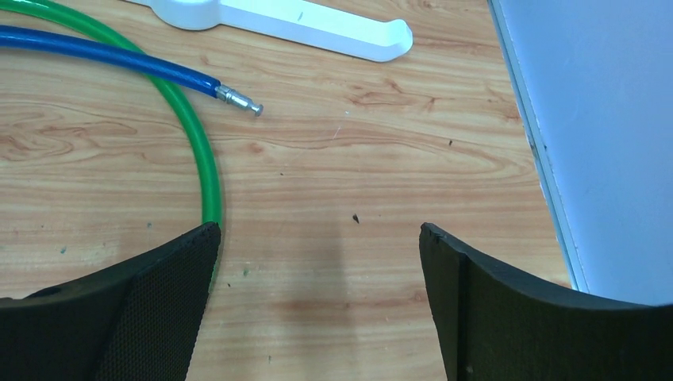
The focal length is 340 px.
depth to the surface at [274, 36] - 11.4 in
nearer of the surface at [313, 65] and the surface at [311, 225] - the surface at [311, 225]
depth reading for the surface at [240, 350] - 8.0 in
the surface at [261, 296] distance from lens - 8.5 in
